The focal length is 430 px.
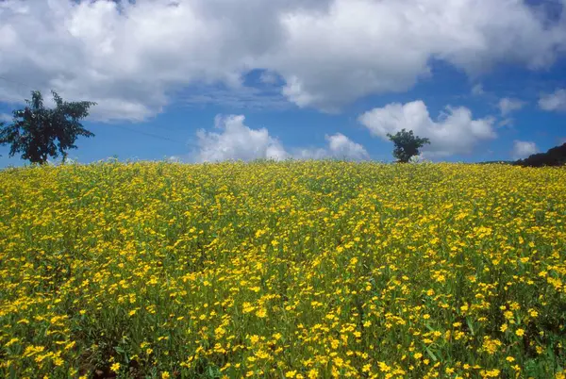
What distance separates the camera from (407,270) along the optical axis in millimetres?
7512

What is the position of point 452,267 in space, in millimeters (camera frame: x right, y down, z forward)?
(2798, 1286, 7082)

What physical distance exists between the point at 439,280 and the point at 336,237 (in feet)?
13.3

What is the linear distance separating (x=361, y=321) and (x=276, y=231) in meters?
4.55

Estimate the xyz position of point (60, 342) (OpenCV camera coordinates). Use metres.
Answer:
(-2.91, 2.01, 5.62)

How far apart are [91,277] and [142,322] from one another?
2.20 metres

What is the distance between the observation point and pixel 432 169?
20.4 meters

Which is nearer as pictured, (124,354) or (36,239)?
(124,354)

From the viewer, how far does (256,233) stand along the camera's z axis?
10.3m

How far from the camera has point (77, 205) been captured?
1326cm

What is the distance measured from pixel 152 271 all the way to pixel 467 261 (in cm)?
581

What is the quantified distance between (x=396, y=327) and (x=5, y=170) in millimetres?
21333

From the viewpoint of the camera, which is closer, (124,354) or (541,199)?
(124,354)

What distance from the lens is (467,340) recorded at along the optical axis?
5754mm

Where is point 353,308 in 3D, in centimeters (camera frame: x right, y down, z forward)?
(105, 179, 642)

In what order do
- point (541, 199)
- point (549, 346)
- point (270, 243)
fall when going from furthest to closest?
point (541, 199), point (270, 243), point (549, 346)

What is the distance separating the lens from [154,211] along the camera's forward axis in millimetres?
11625

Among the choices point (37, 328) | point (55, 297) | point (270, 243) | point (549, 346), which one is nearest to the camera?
point (549, 346)

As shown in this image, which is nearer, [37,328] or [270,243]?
[37,328]

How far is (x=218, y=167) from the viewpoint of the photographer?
2039 cm

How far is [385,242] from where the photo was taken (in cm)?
837

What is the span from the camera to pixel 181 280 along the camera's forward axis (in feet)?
26.4

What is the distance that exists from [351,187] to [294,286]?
27.5 ft
